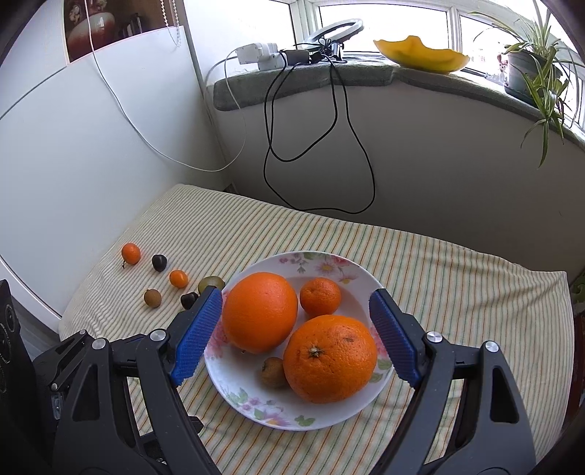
Which has the larger depth value, the spot at pixel (419, 272) or the small brown fruit at pixel (273, 372)? Answer in a sentence. -> The more distant is the spot at pixel (419, 272).
Which is the more faraway one, the glossy floral plate at pixel (256, 402) or the striped-cloth table at pixel (457, 278)? Answer in a sentence. -> The striped-cloth table is more distant.
Estimate the real-world distance between the small brown fruit at pixel (273, 372) and the spot at pixel (290, 38). A rough figure will do. Tell me briefly. -> About 121 centimeters, straight-line.
Estimate depth: the tangerine at pixel (320, 296). A rough figure will do. Tell me briefly. -> Depth: 19 centimeters.
How far is the spot at pixel (175, 63) from me, looking through this camera? A rough figure will do. Tell me briefly. -> 37 centimeters.
closest to cam between the spot at pixel (199, 155) and the spot at pixel (117, 283)? Tell me briefly. -> The spot at pixel (117, 283), it seems.
Check whether the distance from the camera to the spot at pixel (290, 38) is below 140 centimeters. -> Yep.
